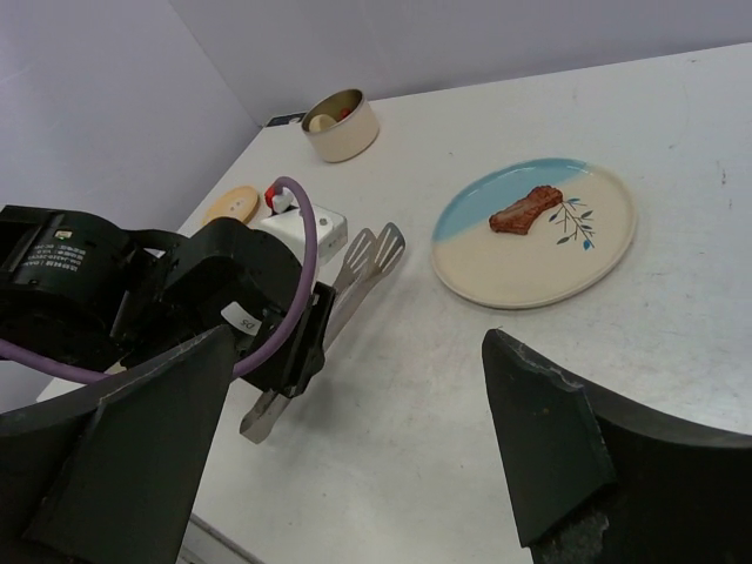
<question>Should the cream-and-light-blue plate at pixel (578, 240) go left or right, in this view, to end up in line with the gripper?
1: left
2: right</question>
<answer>1</answer>
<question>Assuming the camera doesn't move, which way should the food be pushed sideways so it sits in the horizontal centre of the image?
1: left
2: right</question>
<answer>1</answer>
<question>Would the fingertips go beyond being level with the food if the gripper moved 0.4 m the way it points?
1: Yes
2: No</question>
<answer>1</answer>
